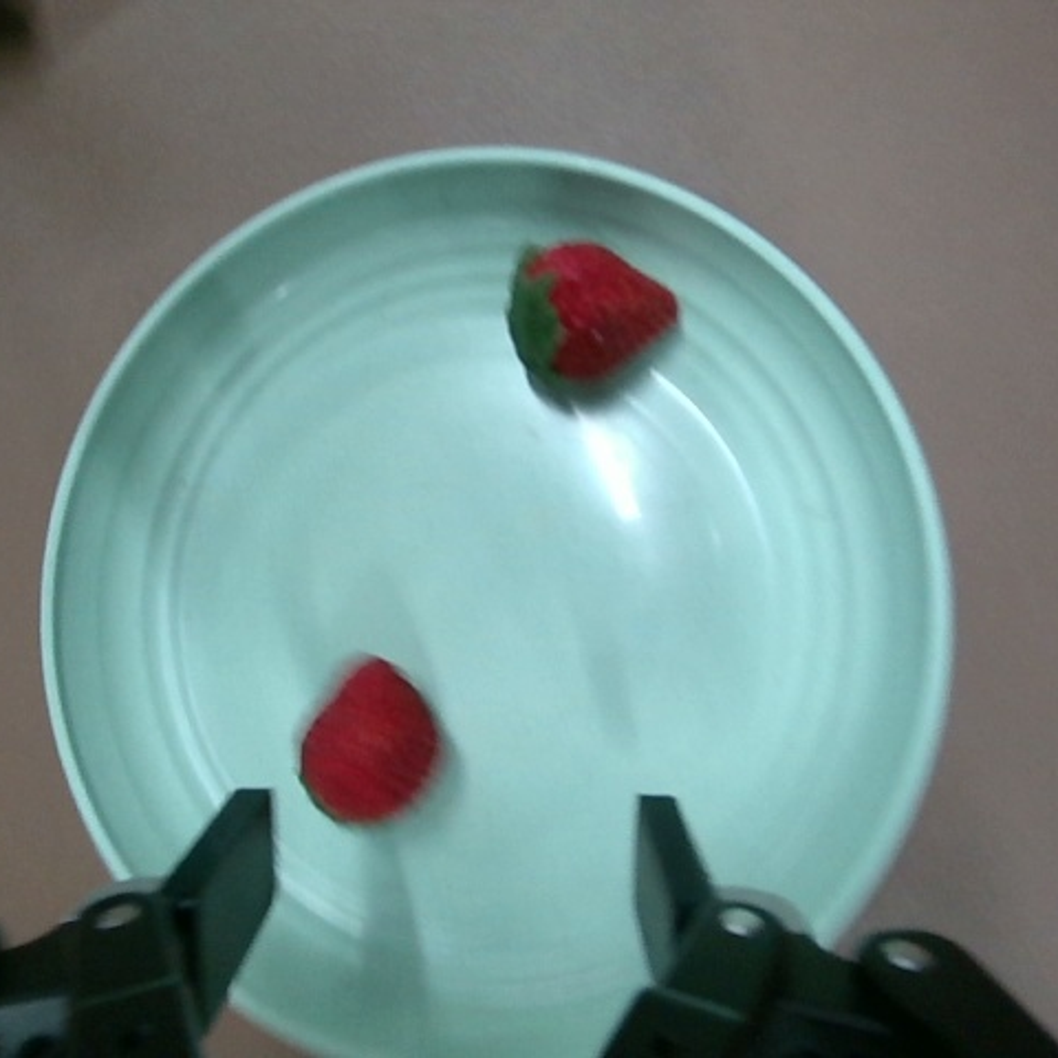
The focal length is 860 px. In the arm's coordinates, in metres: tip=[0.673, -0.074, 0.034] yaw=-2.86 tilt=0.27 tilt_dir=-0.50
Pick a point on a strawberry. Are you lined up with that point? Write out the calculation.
Strawberry: at (371, 748)
Spot straight below the gripper: (490, 822)
Error right in the image ≈ -0.023 m
Error up in the image ≈ 0.019 m
Image right, in the arm's axes = (cos(yaw), sin(yaw)) = (cos(-2.86), sin(-2.86)) = (-0.961, -0.278)
Image up, in the arm's axes = (-sin(yaw), cos(yaw)) = (0.278, -0.961)
Move = error right · image right + error up · image up = -0.023 · (-0.961, -0.278) + 0.019 · (0.278, -0.961) = (0.027, -0.012) m
New position = tip + move = (0.673, -0.074) + (0.027, -0.012) = (0.700, -0.086) m
Length of the move = √(0.027² + (-0.012)²) = 0.030 m
Lined up (within 0.02 m)? 0.030 ≥ 0.02, so no
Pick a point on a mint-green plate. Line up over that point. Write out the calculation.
Mint-green plate: at (673, 585)
Spot straight below the gripper: (490, 822)
Error right in the image ≈ 0.043 m
Error up in the image ≈ 0.053 m
Image right, in the arm's axes = (cos(yaw), sin(yaw)) = (cos(-2.86), sin(-2.86)) = (-0.961, -0.278)
Image up, in the arm's axes = (-sin(yaw), cos(yaw)) = (0.278, -0.961)
Move = error right · image right + error up · image up = 0.043 · (-0.961, -0.278) + 0.053 · (0.278, -0.961) = (-0.027, -0.063) m
New position = tip + move = (0.673, -0.074) + (-0.027, -0.063) = (0.646, -0.137) m
Length of the move = √((-0.027)² + (-0.063)²) = 0.069 m
Lined up before moving (within 0.02 m)? 0.069 ≥ 0.02, so no
